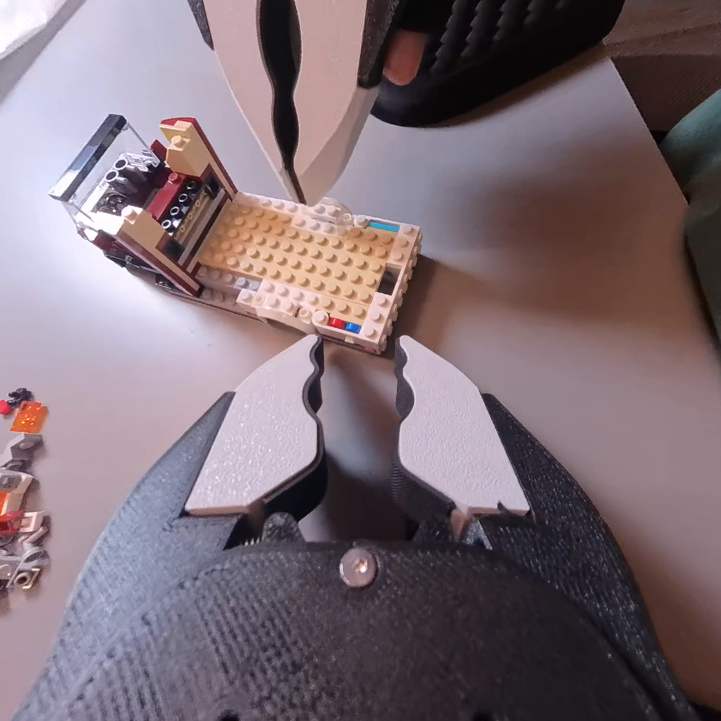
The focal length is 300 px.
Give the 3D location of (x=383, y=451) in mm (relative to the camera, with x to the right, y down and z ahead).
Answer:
(11, 42, 138)

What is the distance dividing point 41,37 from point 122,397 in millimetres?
403

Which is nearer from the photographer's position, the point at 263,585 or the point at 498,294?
the point at 263,585

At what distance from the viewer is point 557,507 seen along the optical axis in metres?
0.06

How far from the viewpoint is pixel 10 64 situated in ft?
0.94

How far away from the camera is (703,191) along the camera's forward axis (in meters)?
0.15

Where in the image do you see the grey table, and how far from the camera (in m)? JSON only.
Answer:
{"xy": [117, 351], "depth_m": 0.172}

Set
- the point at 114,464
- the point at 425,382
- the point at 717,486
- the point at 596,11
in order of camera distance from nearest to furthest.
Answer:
the point at 425,382, the point at 717,486, the point at 114,464, the point at 596,11

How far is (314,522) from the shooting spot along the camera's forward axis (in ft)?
0.43

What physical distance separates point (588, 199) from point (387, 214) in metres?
0.11

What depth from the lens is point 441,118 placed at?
0.19 meters

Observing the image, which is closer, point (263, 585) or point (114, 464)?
point (263, 585)

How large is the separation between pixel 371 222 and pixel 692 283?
0.511 feet

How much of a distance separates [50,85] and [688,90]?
1.853 feet

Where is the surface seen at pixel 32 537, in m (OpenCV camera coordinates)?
(-0.152, 0.082, 0.140)

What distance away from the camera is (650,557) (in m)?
0.11

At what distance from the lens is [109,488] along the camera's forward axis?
147 millimetres

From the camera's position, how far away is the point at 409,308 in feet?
0.52
